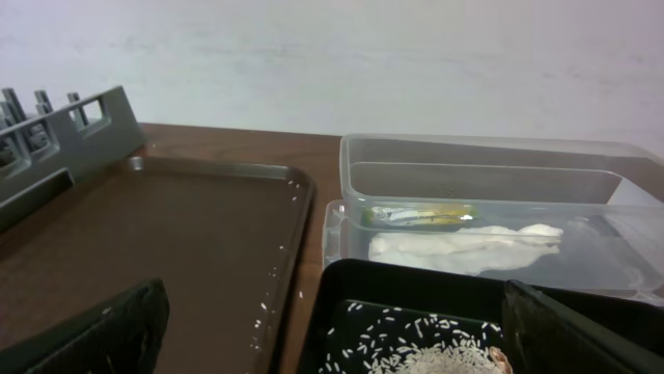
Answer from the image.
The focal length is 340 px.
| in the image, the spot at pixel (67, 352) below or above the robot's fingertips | Below. |
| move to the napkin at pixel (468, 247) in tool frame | 13.7 cm right, 12.4 cm down and 20.7 cm forward. |
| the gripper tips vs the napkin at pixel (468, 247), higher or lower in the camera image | Lower. |
